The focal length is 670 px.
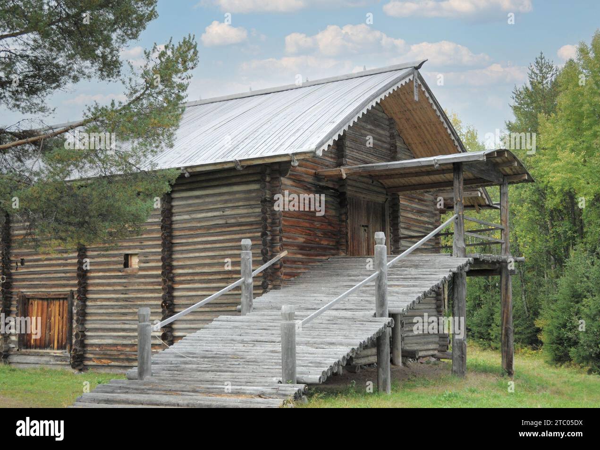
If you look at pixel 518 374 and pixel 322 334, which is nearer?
pixel 322 334

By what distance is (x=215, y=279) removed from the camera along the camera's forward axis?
16373 mm

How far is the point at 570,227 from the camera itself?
109ft

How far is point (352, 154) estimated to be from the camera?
18.4m

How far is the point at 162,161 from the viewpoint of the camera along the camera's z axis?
16949mm

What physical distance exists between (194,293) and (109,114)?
6.53m

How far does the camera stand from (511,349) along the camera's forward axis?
60.3 ft

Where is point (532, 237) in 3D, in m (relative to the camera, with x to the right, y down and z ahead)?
(12.12, 0.66, 34.89)

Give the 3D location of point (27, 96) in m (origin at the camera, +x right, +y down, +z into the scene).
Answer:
(-5.25, -2.47, 12.88)

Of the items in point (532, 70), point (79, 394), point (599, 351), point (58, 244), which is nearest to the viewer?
point (58, 244)

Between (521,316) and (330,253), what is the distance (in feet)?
59.4

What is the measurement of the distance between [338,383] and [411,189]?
652 centimetres

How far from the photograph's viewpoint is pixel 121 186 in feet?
39.7

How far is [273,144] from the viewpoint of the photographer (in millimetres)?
15398

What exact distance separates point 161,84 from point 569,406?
30.0ft

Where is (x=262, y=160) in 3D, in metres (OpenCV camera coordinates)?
(-0.83, -1.43, 14.80)

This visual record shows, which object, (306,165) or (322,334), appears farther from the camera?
(306,165)

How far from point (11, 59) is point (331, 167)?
830 centimetres

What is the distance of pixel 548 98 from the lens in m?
38.4

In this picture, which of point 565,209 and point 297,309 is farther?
point 565,209

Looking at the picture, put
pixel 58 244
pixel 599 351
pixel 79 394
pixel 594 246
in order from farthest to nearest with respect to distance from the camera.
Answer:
pixel 594 246
pixel 599 351
pixel 79 394
pixel 58 244

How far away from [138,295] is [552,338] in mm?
16833

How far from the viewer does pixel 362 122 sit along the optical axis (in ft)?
62.8
